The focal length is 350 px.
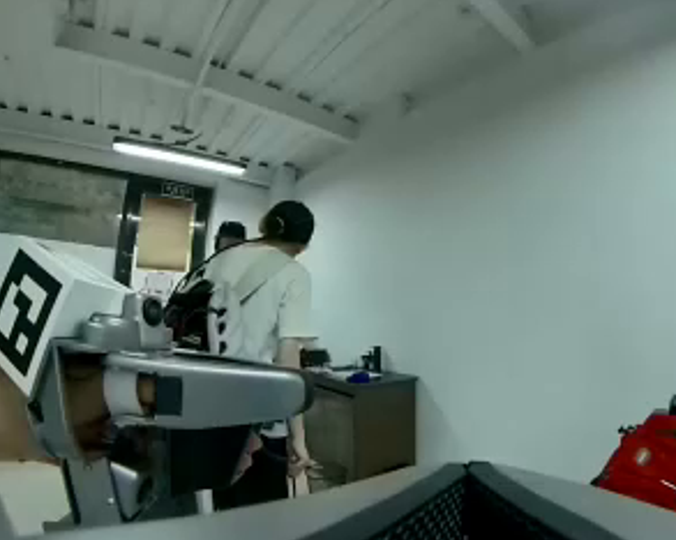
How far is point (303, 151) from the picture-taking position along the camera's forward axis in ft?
13.58

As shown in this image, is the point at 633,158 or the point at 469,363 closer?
the point at 633,158

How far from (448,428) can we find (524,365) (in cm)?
68.8

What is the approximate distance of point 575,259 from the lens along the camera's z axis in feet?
4.41

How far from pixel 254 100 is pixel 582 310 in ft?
9.47

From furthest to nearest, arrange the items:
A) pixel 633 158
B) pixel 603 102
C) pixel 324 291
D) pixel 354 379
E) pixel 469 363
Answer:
1. pixel 324 291
2. pixel 354 379
3. pixel 469 363
4. pixel 603 102
5. pixel 633 158

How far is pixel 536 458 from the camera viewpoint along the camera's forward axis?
138.0 centimetres

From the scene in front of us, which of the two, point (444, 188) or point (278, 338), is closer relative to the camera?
point (278, 338)

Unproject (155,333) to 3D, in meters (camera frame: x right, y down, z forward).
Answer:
(-0.118, 0.038, 0.228)

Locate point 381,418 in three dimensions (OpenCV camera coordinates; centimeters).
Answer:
(23.2, 92.0, 207.0)

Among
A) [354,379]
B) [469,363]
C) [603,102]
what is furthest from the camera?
[354,379]

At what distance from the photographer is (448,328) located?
2008 millimetres

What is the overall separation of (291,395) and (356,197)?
307.0cm

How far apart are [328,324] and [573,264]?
2361 mm

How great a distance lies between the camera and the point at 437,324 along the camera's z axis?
82.68 inches

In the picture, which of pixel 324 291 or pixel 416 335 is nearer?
pixel 416 335

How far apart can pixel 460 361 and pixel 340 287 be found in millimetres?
1517

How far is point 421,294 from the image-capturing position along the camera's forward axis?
2.26 m

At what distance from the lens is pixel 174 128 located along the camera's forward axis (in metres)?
3.03

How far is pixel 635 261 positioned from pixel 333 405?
6.225 feet

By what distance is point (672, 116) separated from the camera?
3.222 ft

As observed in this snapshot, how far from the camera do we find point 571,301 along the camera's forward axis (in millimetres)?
1342

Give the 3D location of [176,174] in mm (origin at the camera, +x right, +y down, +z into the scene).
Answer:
(-1986, -1141, 4382)
